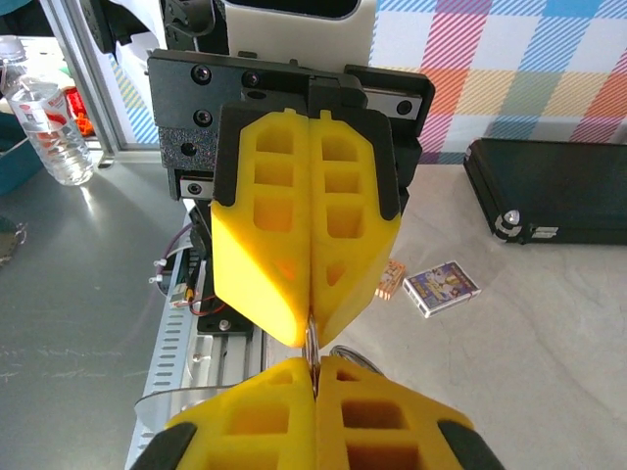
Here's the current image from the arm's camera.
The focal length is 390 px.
(1) Is the black case @ column 549, row 196 less than 30 cm out from the lens? Write 1 for yes and 0 for no.
Solution: 0
(2) Is the small card box @ column 443, row 287 less than 32 cm out from the lens? Write 1 for yes and 0 for no.
Solution: 0
(3) Is the surface at column 503, row 163 less than 84 cm out from the lens? Write 1 for yes and 0 for no.
Solution: 1
